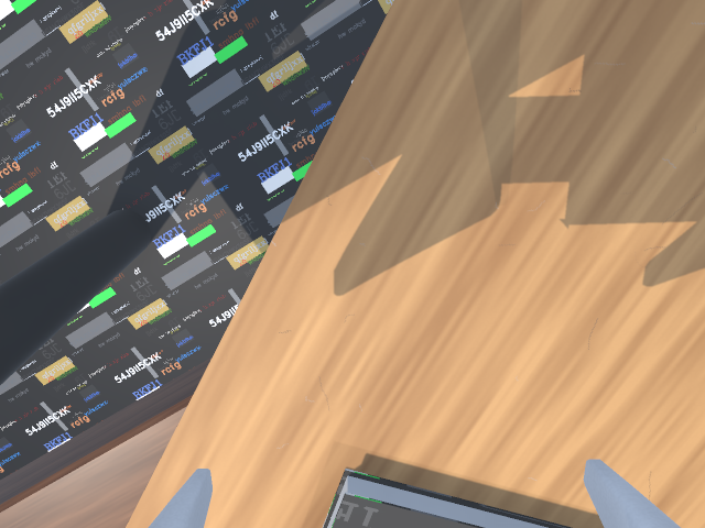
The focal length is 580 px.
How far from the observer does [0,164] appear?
41.34 inches

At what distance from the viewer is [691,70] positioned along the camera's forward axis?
166 millimetres

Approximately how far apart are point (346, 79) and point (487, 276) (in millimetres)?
888

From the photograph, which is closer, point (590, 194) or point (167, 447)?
point (590, 194)

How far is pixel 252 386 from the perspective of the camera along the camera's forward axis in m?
0.197

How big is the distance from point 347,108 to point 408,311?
0.067 metres

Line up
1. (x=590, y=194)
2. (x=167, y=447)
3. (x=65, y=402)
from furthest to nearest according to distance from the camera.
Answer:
1. (x=65, y=402)
2. (x=167, y=447)
3. (x=590, y=194)

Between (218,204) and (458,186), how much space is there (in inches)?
37.39

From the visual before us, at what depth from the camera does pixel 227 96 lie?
1.017 meters

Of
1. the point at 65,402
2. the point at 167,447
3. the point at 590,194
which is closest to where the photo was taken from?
the point at 590,194

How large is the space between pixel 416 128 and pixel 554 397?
10.4 cm

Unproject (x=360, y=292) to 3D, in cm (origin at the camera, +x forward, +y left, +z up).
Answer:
(18.7, -0.3, -0.9)

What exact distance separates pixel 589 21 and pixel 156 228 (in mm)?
1027

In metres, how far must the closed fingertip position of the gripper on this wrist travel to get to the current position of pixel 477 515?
0.086

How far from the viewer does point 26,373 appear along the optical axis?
3.901 feet

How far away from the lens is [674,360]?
19.6 centimetres

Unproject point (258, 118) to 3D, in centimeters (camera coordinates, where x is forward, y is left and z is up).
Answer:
(103.0, 16.6, 25.8)

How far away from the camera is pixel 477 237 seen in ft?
0.595

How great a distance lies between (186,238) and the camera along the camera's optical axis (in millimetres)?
1100

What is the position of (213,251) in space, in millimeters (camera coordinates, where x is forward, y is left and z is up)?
(1109, 265, 24)

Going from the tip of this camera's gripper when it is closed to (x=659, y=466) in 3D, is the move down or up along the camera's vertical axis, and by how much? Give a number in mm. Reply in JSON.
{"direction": "down", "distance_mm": 22}

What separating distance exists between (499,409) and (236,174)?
3.032 ft

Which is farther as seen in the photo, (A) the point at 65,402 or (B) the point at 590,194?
(A) the point at 65,402

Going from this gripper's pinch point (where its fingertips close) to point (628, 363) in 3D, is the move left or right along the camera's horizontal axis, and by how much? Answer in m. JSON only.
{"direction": "right", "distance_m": 0.082}

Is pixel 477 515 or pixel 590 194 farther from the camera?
pixel 477 515

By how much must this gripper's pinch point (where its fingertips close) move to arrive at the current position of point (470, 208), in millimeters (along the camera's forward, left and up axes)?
(36, -25, 69)

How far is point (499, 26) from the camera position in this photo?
161mm
